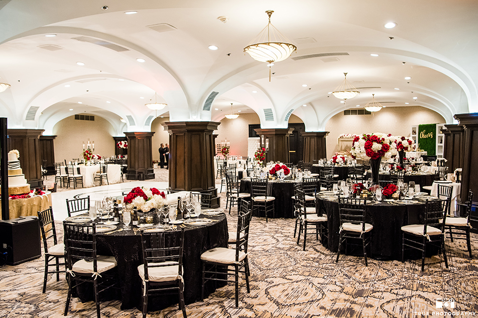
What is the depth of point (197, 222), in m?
4.098
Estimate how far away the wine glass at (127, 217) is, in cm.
389.3
